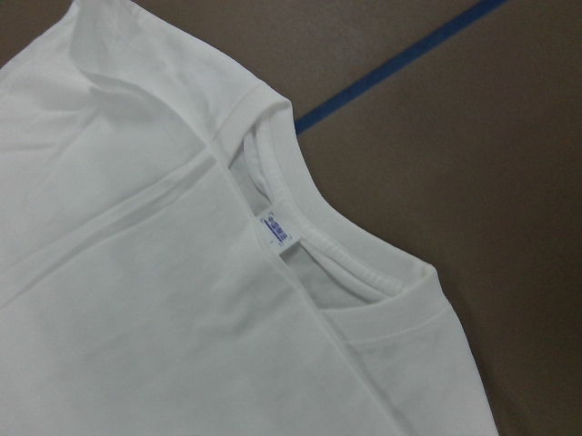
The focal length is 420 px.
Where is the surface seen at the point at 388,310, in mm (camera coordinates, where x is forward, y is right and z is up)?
(248, 57, -55)

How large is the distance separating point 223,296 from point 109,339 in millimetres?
86

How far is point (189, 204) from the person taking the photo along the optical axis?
28.9 cm

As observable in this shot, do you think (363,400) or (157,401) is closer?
(363,400)

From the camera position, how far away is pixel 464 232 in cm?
25.2

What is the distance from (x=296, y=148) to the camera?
28.3 cm

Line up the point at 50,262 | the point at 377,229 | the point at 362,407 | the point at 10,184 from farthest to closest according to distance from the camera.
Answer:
1. the point at 10,184
2. the point at 50,262
3. the point at 377,229
4. the point at 362,407

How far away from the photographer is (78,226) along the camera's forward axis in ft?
1.00

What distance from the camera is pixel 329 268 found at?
0.26m

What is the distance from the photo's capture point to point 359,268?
25.9cm

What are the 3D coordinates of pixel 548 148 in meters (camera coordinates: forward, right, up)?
(0.249, 0.152, 0.040)

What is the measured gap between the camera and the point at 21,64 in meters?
0.35

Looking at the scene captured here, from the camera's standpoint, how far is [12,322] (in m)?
0.30

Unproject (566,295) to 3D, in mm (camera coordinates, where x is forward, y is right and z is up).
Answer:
(234, 153, -44)

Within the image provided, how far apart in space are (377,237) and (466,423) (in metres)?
0.11

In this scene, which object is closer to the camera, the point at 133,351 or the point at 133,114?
the point at 133,351

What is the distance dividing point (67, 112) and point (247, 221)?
0.18 m

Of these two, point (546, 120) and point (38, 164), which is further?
point (38, 164)

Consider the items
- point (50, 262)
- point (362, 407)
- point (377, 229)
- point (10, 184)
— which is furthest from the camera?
point (10, 184)

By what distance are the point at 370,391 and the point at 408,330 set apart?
0.04 m

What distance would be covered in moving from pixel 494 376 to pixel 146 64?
31.3 cm

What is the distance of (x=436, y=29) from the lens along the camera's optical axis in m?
0.28

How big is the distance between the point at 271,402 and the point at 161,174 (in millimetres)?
169
